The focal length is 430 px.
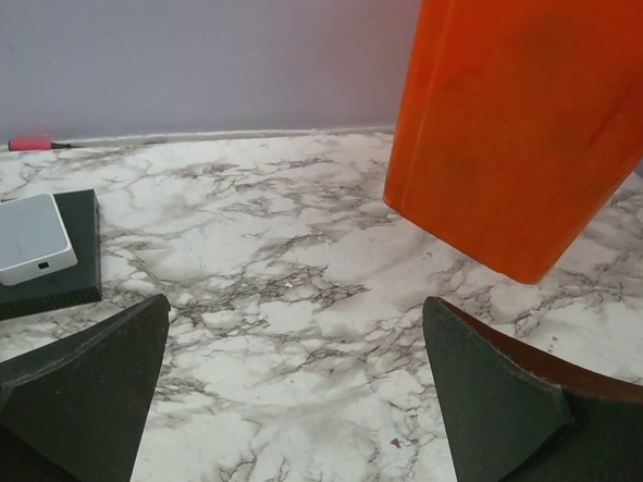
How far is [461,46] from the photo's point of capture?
16.73 inches

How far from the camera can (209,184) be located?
589 mm

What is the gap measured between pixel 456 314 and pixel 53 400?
100 mm

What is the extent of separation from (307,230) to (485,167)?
0.22m

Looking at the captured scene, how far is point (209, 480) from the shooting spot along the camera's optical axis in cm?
32.7

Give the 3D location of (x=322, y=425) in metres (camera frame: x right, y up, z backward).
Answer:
(0.001, -0.162, -0.368)

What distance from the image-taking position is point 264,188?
59.4cm

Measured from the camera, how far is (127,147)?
632mm

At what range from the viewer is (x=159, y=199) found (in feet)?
1.82

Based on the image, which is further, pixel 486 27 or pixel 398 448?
pixel 486 27

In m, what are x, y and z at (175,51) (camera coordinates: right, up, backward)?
(-0.204, 0.265, -0.596)

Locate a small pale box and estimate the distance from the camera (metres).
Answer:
(26, 238), 0.419 metres

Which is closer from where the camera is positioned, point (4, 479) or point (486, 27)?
point (4, 479)

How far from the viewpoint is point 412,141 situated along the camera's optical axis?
1.716 ft

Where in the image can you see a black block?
(77, 274)

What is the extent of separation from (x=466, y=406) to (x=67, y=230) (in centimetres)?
48.0

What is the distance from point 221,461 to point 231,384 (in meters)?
0.07

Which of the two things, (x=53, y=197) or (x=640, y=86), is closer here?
(x=640, y=86)

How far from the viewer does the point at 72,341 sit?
0.10m
